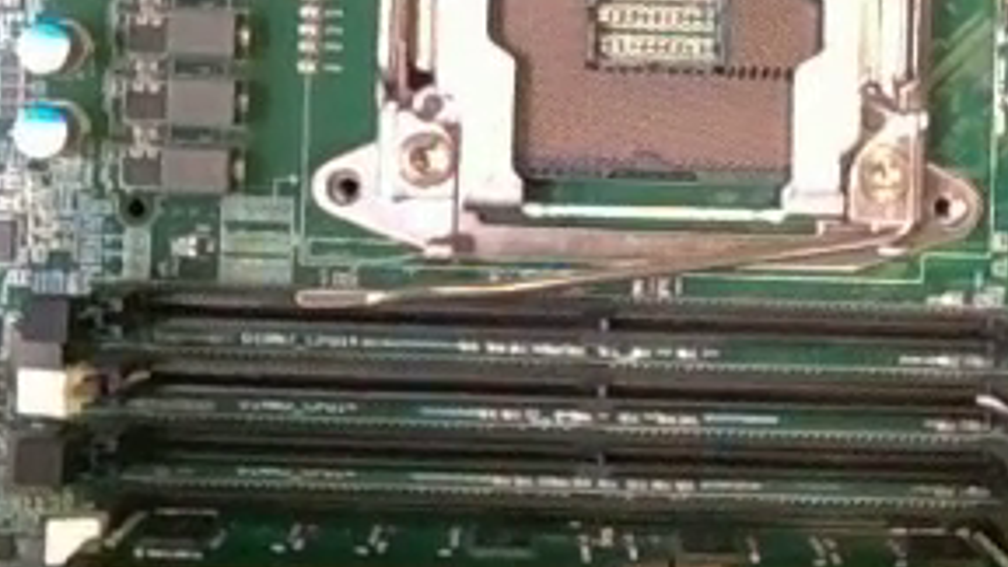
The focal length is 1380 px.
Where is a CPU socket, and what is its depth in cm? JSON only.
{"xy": [652, 29], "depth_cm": 21.5}
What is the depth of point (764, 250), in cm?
21.2
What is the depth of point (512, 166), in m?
0.212
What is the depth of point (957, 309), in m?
0.215
